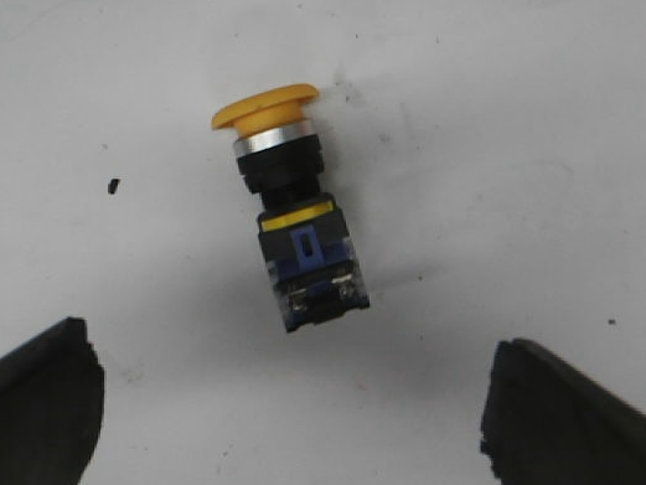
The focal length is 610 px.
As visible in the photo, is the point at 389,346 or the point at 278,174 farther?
the point at 389,346

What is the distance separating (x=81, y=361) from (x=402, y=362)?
0.498 feet

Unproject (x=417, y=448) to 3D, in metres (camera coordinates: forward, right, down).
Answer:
(0.234, 0.036, 0.078)

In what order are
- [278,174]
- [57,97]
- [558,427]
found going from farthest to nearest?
[57,97]
[278,174]
[558,427]

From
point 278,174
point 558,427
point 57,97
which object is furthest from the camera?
point 57,97

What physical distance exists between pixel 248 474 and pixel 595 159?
17.6 centimetres

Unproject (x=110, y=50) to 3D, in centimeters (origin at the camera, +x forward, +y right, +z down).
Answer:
(22.0, -7.7, -7.0)

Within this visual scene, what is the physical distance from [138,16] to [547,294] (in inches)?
7.23

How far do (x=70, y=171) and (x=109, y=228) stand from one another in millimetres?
25

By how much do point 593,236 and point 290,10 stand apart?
0.142 meters

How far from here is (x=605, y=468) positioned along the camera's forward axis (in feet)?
0.258

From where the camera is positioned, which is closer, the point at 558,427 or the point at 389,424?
the point at 558,427

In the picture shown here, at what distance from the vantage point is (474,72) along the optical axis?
0.229 m

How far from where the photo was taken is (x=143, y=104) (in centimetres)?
22.1

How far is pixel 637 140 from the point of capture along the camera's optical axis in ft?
0.767

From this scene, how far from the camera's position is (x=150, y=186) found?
22.3 centimetres

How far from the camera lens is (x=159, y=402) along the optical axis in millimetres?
226

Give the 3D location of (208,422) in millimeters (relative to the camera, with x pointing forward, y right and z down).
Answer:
(228, -43, 67)

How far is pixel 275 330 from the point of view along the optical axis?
0.228 metres

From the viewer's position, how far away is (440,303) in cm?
23.2

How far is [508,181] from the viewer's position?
0.759 feet

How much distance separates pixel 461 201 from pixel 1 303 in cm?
17.4

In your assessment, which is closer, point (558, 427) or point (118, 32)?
point (558, 427)
